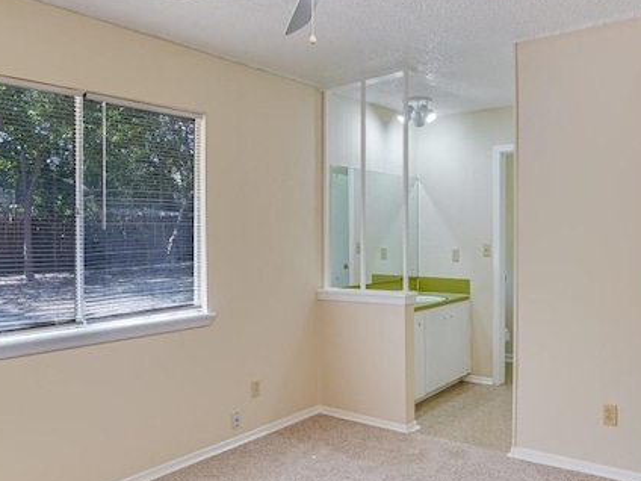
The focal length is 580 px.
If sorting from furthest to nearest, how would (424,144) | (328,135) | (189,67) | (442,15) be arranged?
(424,144), (328,135), (189,67), (442,15)

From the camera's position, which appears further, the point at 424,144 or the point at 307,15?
the point at 424,144

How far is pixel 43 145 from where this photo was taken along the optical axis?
9.02ft

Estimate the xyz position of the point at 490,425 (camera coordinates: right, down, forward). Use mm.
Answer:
(1143, 1238, 3865)

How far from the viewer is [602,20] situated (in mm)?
2862

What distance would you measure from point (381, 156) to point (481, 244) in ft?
3.79

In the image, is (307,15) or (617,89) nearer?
(307,15)

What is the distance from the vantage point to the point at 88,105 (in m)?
2.92

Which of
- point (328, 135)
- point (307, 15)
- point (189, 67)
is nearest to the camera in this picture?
point (307, 15)

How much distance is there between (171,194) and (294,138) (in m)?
1.06

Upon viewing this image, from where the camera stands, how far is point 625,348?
2.91m

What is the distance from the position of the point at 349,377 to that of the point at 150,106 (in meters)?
2.22

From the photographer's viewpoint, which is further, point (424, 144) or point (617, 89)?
point (424, 144)

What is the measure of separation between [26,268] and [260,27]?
5.38ft

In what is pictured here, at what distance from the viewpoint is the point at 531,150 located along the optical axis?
10.4 feet

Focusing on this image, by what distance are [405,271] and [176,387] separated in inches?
64.5

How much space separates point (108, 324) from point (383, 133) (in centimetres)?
281

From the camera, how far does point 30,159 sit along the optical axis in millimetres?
2709

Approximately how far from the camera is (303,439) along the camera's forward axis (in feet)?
12.0

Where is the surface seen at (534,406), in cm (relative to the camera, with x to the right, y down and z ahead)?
(120, 92, 321)

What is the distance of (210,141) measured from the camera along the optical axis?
3.44 m

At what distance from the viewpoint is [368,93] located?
14.4 ft

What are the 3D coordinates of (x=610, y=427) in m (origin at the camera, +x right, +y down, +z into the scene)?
(1.50, 0.97, 2.96)
